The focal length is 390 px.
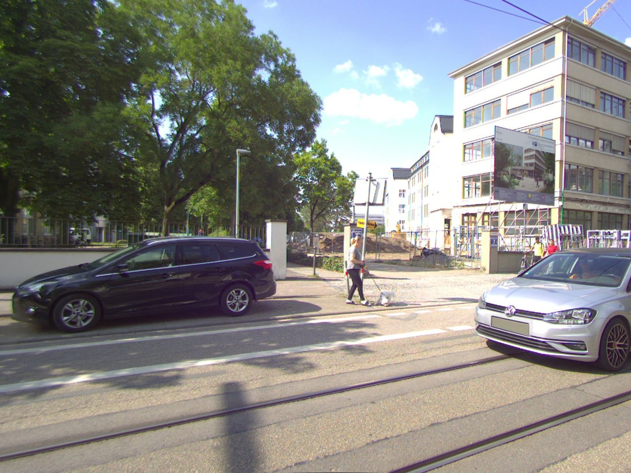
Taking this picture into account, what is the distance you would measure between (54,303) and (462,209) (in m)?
44.2

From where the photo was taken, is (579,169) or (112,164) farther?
(579,169)

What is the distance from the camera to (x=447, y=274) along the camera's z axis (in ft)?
51.7

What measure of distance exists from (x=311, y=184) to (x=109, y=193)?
2492 cm

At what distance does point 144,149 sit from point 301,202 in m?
26.9

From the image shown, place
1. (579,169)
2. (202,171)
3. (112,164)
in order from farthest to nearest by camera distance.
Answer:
(579,169)
(202,171)
(112,164)

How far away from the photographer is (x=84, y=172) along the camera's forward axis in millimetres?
17894

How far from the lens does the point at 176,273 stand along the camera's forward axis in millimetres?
7305

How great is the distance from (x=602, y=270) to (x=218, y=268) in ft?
22.9

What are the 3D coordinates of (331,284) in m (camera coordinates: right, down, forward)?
(0.48, 1.40, 11.70)

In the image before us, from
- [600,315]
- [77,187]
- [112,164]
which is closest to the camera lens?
[600,315]

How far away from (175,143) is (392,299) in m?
13.1

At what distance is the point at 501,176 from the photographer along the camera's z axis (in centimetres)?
1890

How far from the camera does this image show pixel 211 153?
58.9ft

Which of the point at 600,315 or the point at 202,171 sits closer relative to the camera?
the point at 600,315

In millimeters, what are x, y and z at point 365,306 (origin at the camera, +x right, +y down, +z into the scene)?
(1146, 1533, 8773)

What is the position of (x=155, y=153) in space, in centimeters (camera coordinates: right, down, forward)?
(-696, -350, 1746)

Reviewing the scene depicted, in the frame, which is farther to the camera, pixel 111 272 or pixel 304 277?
pixel 304 277

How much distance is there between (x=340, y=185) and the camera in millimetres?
40793

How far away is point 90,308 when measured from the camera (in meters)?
6.59

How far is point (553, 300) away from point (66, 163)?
60.8 ft

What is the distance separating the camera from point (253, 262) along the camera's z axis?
8104 mm

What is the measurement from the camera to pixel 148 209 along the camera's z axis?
1977 inches
